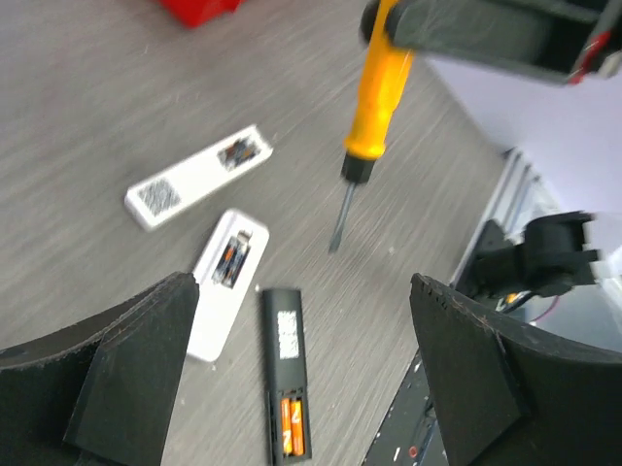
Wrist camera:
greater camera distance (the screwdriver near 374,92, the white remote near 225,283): The white remote
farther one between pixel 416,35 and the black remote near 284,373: The black remote near 284,373
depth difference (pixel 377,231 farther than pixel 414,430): 6.2 cm
